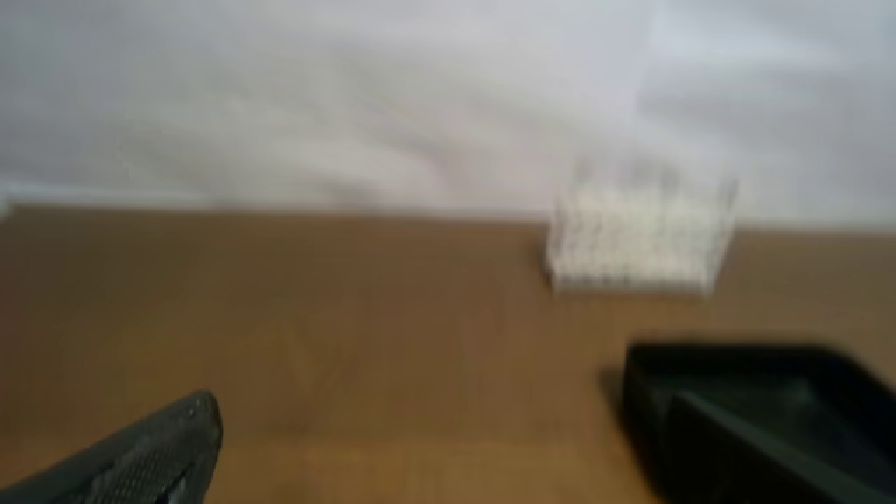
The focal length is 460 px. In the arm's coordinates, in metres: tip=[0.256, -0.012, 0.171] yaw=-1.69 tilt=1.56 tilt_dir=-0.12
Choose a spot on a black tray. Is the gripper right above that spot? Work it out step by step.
Black tray: at (770, 420)
Going straight down, the gripper lands: below the picture
Offset right in the picture ≈ 0.252 m
Offset up in the picture ≈ 0.189 m
Picture right, in the arm's axes = (cos(yaw), sin(yaw)) = (cos(-1.69), sin(-1.69)) = (-0.119, -0.993)
Picture up, in the arm's axes = (-sin(yaw), cos(yaw)) = (0.993, -0.119)
Move = offset right × picture right + offset up × picture up = 0.252 × (-0.119, -0.993) + 0.189 × (0.993, -0.119) = (0.158, -0.273) m
New position = tip + move = (0.256, -0.012) + (0.158, -0.273) = (0.414, -0.285) m
Distance to move = √(0.158² + (-0.273)²) = 0.315 m
Lined up (within 0.02 m)? 0.315 ≥ 0.02, so no
